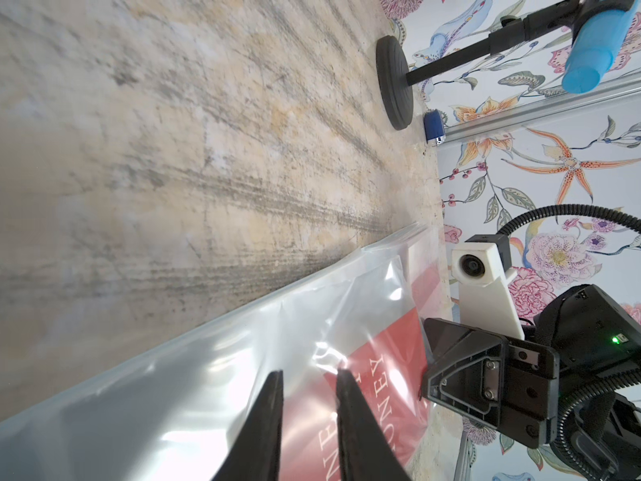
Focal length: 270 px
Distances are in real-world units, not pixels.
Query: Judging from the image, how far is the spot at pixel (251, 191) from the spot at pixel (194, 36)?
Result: 6.5 cm.
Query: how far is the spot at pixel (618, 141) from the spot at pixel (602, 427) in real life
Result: 63.1 cm.
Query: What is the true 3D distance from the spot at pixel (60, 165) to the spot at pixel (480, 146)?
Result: 85.0 cm.
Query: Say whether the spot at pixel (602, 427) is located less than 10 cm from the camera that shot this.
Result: No.
